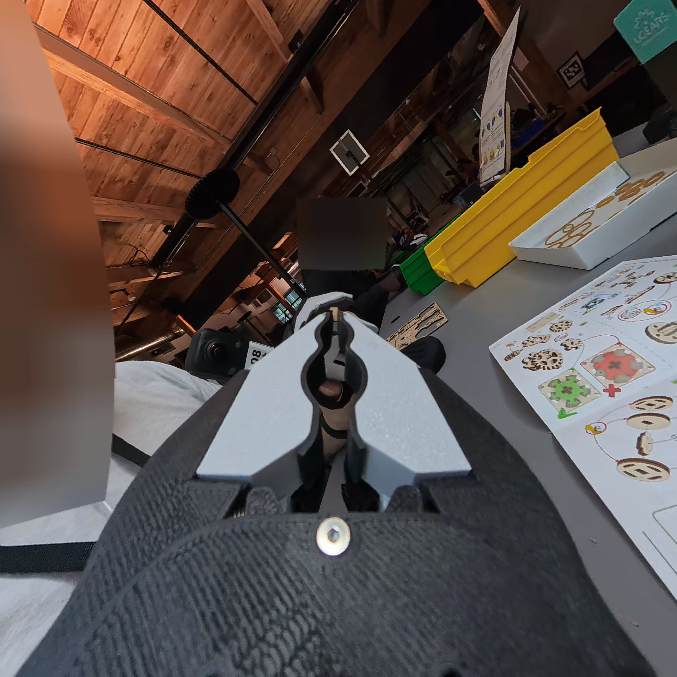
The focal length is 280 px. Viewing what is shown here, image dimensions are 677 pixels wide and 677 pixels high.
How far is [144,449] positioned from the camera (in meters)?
0.282

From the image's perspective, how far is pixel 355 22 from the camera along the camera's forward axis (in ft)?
12.347

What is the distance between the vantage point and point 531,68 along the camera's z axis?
3.813 meters

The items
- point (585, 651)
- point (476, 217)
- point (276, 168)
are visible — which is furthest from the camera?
point (276, 168)

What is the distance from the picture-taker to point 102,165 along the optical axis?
2.943 m

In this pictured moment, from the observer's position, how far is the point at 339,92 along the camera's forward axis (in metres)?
4.235

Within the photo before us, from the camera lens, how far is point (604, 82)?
1.886 metres

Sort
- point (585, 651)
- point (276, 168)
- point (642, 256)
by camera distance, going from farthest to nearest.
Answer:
point (276, 168) → point (642, 256) → point (585, 651)

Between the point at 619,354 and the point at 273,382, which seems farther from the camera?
the point at 619,354

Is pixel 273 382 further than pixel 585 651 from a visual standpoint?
Yes

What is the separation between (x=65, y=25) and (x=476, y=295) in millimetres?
3284

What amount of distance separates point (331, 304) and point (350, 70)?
217.69 inches

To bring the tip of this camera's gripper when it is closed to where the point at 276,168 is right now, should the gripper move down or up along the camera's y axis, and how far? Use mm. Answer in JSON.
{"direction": "up", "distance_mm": 2933}

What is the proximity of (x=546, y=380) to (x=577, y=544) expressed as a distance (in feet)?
0.335

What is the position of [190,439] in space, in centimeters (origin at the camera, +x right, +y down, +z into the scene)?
(-3.8, 2.6, 7.2)

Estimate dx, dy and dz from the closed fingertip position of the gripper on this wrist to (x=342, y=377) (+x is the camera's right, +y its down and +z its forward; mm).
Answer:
(5, 43, 64)

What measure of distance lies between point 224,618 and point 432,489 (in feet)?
0.140

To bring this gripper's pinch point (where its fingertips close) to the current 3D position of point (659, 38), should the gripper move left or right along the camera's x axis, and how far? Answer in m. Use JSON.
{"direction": "right", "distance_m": 0.224}

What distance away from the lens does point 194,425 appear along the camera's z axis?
0.076 metres

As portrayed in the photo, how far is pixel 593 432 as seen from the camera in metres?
0.160

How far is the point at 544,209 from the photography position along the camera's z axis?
0.458 metres

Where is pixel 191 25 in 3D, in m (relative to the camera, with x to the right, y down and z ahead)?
(-1.277, -2.714, 2.463)

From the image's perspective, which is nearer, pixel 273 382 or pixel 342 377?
pixel 273 382

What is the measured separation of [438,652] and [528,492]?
1.42 inches

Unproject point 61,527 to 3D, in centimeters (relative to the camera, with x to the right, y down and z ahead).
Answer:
(-21.2, 14.5, 21.8)

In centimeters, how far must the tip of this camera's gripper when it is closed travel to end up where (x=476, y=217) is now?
43.3

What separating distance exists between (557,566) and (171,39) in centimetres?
383.0
